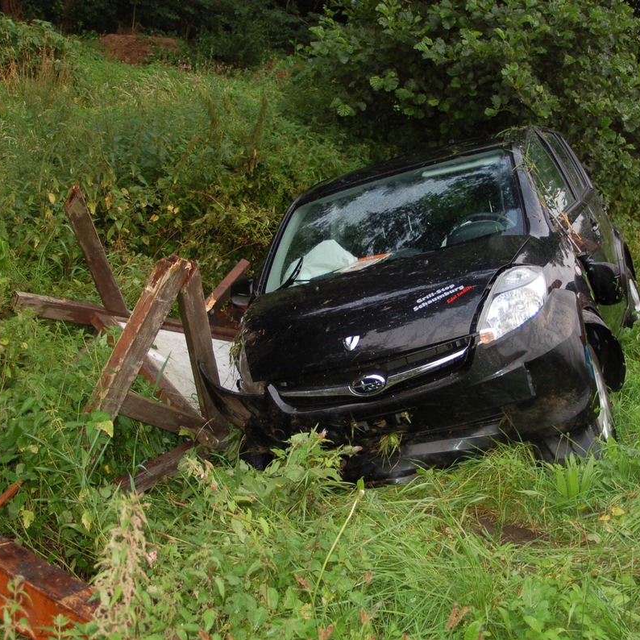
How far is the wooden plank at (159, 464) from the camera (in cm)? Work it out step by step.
Endpoints: (118, 483), (195, 443)
Physical span ~ 40.4 cm
Span in pixels = sqrt((195 - 118)**2 + (483 - 443)**2) = 87 px
Focal length ~ 800 px
Depth = focal length * physical span / span in pixels = 800 * 40.4 / 87 = 371.5 cm
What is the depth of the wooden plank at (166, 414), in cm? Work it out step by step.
Endpoints: (123, 400), (202, 427)
Physical span ~ 38.5 cm
Span in pixels = sqrt((202 - 123)**2 + (427 - 400)**2) = 83 px
Depth = focal length * physical span / span in pixels = 800 * 38.5 / 83 = 371.1 cm
